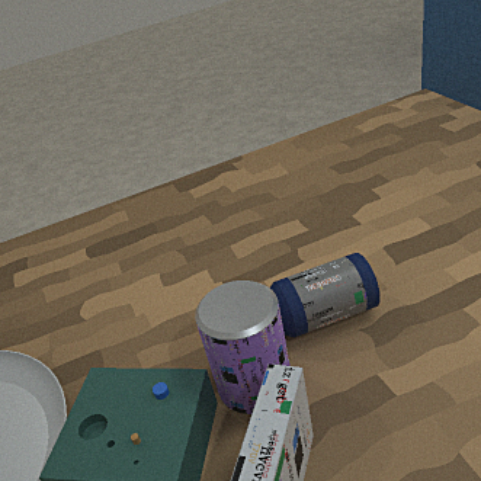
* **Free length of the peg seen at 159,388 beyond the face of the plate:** 7 mm
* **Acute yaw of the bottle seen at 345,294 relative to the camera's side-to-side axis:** 19 degrees
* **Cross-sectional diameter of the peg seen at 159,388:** 13 mm
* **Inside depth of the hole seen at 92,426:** 11 mm
